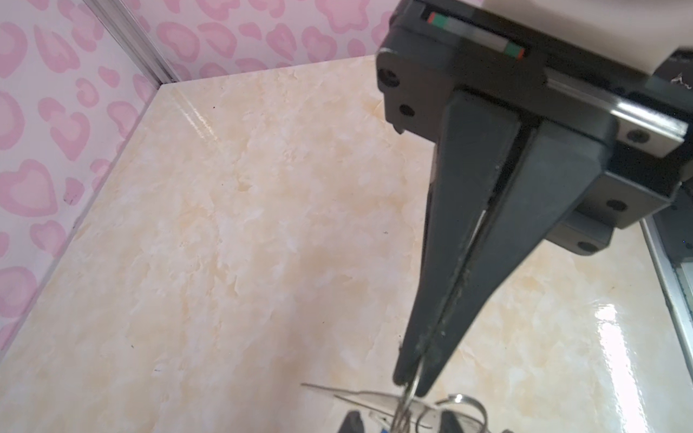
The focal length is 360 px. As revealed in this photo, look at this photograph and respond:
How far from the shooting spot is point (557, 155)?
90 millimetres

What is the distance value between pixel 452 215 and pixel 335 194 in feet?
1.197

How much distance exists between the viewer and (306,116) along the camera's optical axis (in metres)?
0.557

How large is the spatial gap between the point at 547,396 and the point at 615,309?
0.097 metres

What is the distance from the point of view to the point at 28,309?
1.737 ft

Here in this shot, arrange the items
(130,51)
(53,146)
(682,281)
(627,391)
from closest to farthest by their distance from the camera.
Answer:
(627,391) → (682,281) → (53,146) → (130,51)

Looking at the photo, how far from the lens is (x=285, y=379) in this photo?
1.169 ft

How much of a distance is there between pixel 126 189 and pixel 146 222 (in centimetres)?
8.6

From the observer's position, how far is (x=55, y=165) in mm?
583

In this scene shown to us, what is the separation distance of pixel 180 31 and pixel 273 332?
55.6 centimetres

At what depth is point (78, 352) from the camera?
450 mm

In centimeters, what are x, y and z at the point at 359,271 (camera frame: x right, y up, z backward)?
(1.6, -5.5, -39.2)

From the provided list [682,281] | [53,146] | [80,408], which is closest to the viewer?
[682,281]

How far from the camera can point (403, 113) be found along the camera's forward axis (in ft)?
0.450

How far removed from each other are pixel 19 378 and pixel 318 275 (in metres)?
0.348

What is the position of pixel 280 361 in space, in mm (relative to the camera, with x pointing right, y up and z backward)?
(-61, -133, -367)

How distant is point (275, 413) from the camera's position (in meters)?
0.342

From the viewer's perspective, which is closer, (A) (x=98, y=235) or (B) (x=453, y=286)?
(B) (x=453, y=286)

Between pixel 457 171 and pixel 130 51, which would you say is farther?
pixel 130 51

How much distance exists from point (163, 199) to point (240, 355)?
0.267m

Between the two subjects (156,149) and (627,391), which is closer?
(627,391)

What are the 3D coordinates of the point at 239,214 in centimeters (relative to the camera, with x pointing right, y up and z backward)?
(-13.3, 0.2, -49.0)

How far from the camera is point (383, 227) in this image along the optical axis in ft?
1.353
